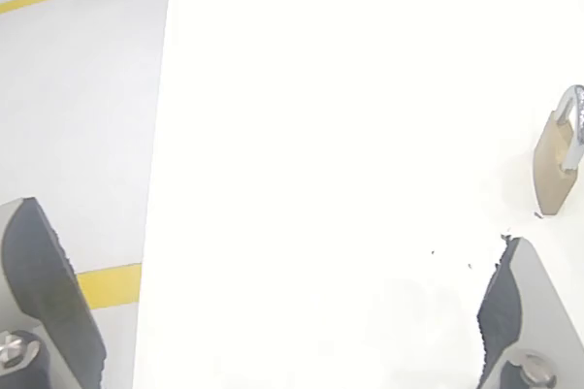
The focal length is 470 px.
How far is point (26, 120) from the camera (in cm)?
149.5
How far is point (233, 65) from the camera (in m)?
0.365
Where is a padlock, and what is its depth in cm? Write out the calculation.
Location: (563, 158)
Opposite edges: (539, 213), (580, 86)
Size in pixels = √((580 − 539)² + (213 − 86)²) = 133 px
Real size ≈ 6.8 cm
Depth = focal length × real size / size in pixels = 470 × 6.8 / 133 = 24.0 cm
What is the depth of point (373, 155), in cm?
29.2
